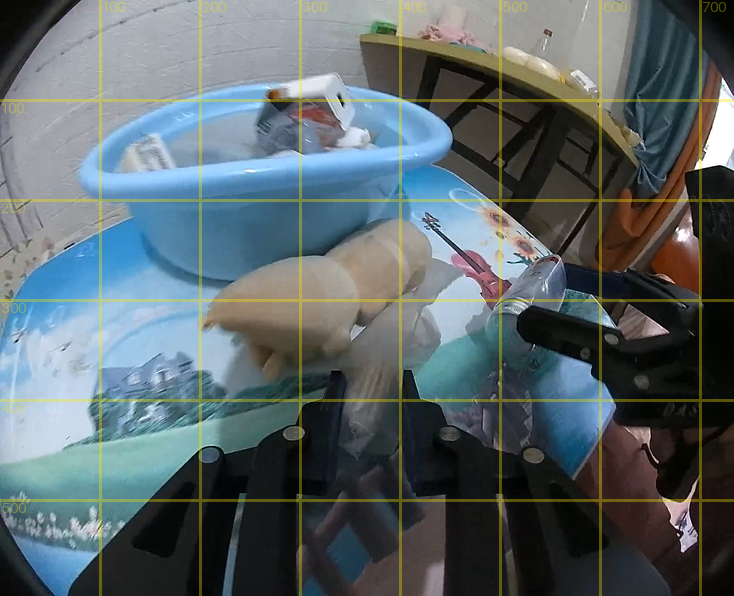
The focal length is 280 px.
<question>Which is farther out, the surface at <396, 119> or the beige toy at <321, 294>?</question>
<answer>The surface at <396, 119></answer>
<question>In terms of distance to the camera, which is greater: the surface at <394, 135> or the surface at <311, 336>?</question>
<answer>The surface at <394, 135></answer>
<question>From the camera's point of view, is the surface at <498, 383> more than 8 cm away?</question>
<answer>Yes</answer>
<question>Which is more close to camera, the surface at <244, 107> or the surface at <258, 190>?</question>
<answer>The surface at <258, 190></answer>
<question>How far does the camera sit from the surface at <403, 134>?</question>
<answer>19.1 cm</answer>
